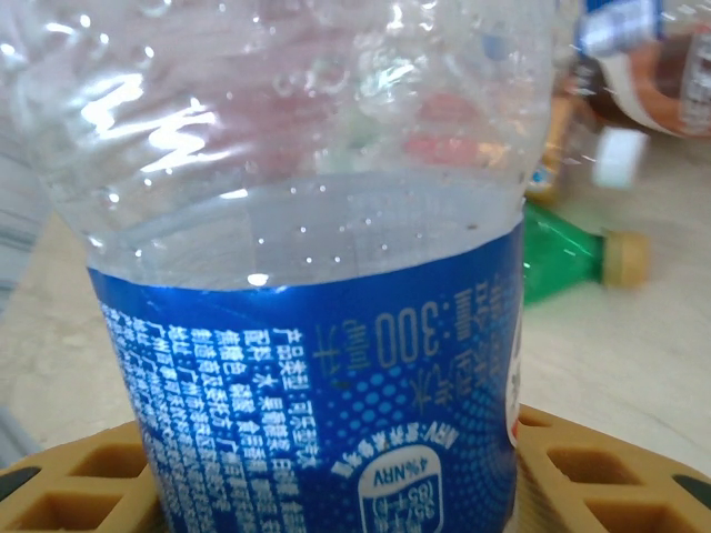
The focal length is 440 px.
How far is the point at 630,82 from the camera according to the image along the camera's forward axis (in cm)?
22.4

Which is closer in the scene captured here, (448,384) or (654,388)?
(448,384)

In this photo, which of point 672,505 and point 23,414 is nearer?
point 672,505

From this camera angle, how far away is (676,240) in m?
0.231

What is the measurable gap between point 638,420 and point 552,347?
0.170 ft

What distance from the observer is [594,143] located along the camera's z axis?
0.222 meters

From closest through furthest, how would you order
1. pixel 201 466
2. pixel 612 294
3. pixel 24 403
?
1. pixel 201 466
2. pixel 612 294
3. pixel 24 403

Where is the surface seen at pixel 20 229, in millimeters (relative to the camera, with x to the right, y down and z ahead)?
(-489, -51, 638)

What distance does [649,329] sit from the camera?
8.85 inches

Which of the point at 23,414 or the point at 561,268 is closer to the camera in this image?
the point at 561,268

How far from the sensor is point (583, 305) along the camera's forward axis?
0.798 ft

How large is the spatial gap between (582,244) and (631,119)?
7.5 centimetres

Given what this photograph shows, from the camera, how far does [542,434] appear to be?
0.073m

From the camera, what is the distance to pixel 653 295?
0.749ft

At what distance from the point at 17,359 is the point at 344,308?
644mm

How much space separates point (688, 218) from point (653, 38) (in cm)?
9.9

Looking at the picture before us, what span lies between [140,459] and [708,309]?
257 mm

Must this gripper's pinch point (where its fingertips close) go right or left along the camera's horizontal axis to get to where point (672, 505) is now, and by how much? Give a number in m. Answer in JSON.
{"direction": "right", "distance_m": 0.039}

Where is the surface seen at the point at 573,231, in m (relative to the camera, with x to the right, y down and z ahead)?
(0.117, -0.017, 0.230)

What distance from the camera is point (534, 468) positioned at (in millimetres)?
63

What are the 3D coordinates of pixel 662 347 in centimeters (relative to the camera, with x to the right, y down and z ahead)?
(15.7, 4.2, 22.0)

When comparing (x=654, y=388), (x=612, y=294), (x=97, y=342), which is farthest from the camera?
(x=97, y=342)

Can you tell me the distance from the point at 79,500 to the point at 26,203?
0.740 meters

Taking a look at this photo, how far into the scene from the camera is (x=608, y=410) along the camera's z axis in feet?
0.732

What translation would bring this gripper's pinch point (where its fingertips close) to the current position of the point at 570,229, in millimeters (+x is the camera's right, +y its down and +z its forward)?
(114, -52, 137)

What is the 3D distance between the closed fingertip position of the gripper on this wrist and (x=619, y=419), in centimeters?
18.9

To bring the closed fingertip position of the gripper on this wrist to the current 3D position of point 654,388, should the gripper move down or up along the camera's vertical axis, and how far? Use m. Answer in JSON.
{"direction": "down", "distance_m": 0.028}
